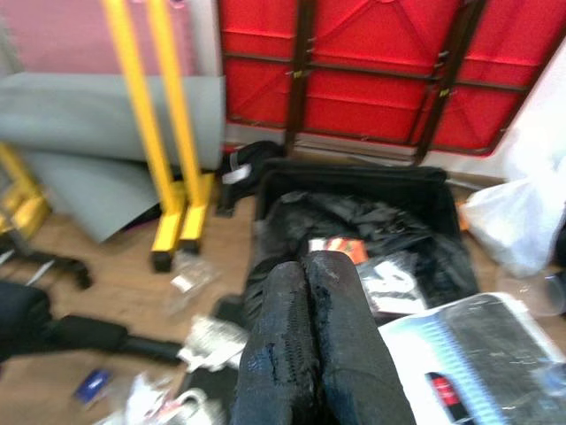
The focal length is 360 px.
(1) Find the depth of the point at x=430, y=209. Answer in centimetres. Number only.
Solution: 91.4
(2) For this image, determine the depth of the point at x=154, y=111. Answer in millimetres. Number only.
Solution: 896
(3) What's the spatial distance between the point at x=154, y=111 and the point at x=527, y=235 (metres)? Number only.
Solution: 1.058
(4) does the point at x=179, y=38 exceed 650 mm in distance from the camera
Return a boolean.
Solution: true
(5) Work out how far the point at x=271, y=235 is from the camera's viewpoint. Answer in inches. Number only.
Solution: 31.3
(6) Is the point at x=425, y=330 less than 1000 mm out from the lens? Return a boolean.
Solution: true
